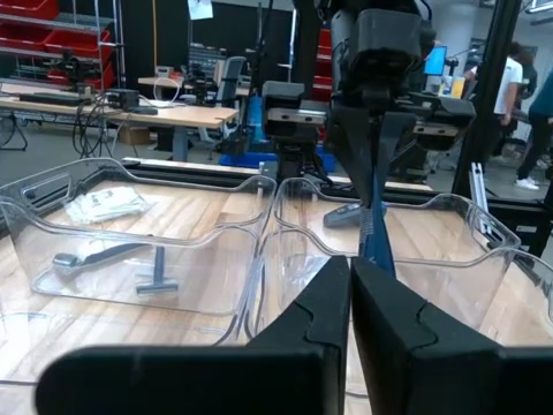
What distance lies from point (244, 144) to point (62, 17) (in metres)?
2.975

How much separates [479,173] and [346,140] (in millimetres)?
537

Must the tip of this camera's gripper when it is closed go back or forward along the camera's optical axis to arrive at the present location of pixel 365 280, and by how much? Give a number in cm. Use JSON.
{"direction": "back", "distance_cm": 2.1}

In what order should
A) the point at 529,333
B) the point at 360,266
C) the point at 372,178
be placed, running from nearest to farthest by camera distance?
the point at 360,266 → the point at 372,178 → the point at 529,333

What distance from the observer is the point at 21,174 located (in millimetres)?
3211

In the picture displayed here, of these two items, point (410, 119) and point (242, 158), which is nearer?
point (410, 119)

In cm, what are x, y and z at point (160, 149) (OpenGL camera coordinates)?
(-108.7, 55.1, -367.9)

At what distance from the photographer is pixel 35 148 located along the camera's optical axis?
3931mm

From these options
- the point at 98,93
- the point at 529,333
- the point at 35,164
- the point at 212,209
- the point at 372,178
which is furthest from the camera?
the point at 35,164

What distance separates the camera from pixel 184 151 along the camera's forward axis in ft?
7.881

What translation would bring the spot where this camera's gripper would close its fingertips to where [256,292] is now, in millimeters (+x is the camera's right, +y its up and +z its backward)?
(-36, -42, -167)

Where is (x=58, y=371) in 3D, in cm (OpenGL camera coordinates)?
(-2.0, -1.5, -3.7)

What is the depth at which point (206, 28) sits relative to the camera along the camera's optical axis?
174.26 inches

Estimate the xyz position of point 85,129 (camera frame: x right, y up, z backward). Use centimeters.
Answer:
(-105.6, 43.3, -219.7)

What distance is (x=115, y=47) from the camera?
4120mm

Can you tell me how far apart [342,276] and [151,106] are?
2.376 metres

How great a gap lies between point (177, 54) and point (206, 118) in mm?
2808

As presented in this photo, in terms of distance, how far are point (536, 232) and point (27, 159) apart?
404.8 centimetres

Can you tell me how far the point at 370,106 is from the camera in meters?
0.304

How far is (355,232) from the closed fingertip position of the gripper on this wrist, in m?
0.522

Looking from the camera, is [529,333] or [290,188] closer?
[529,333]

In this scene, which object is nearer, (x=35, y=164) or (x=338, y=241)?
(x=338, y=241)

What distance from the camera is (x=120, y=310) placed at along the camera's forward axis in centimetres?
38.8

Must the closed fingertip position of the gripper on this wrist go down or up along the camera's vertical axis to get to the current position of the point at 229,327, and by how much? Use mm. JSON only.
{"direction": "down", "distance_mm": 92}

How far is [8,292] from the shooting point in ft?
1.339

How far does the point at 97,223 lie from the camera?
583 mm

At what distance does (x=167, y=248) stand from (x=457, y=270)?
0.923ft
